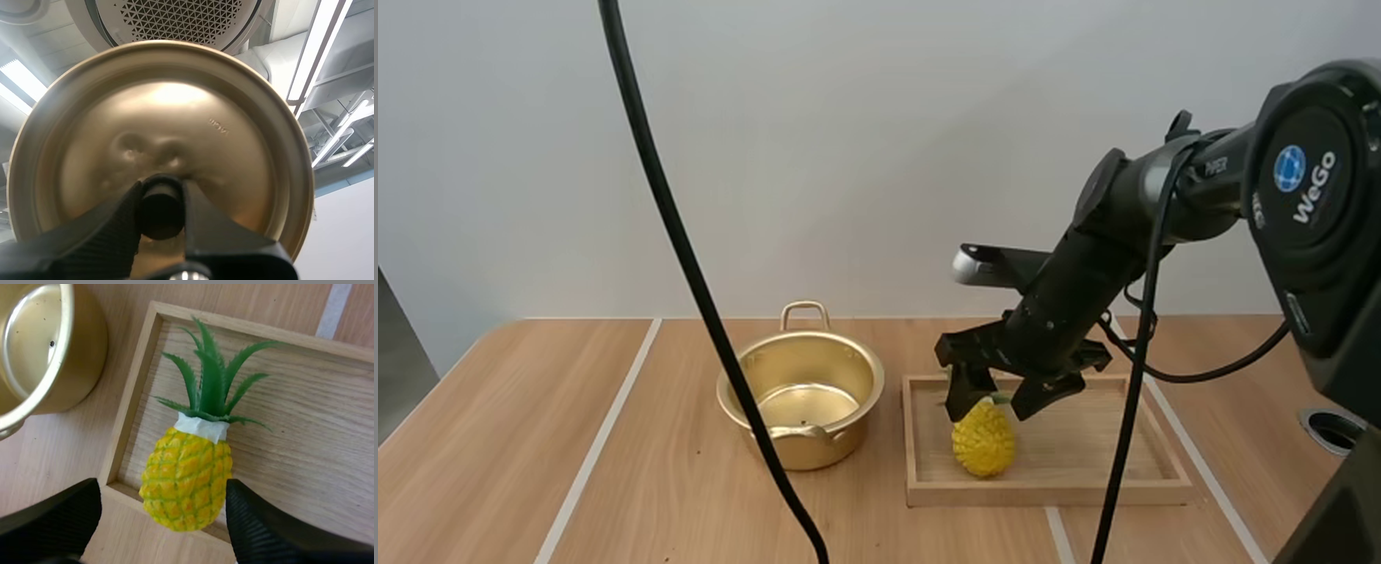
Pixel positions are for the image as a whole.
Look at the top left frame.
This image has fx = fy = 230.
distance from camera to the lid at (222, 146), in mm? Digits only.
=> 142
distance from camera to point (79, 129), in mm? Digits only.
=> 139
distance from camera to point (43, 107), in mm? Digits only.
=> 126
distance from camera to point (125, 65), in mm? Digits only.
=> 130
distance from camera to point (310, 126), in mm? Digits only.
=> 3954
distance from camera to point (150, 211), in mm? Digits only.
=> 112
